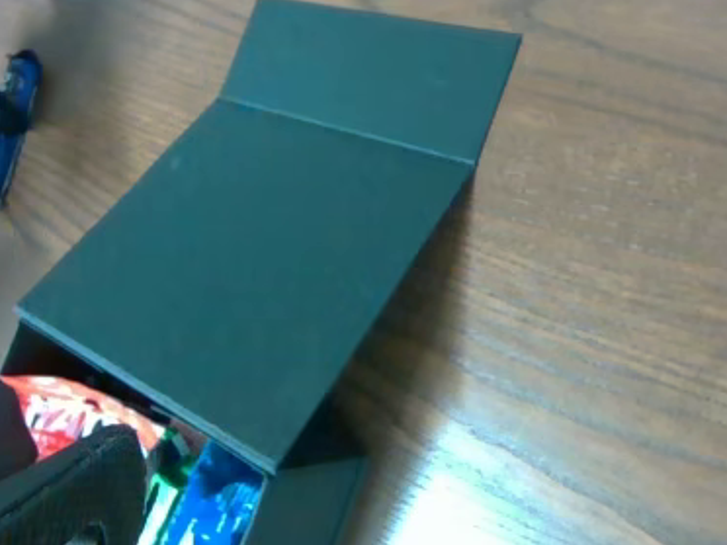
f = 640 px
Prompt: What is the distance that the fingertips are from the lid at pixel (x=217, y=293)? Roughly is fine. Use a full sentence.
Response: The lid at pixel (x=217, y=293) is located 26 centimeters from the end effector's fingertips.

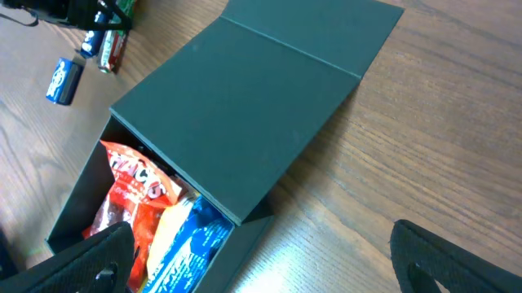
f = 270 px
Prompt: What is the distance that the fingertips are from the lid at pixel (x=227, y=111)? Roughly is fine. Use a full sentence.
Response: The lid at pixel (x=227, y=111) is located 19 centimeters from the end effector's fingertips.

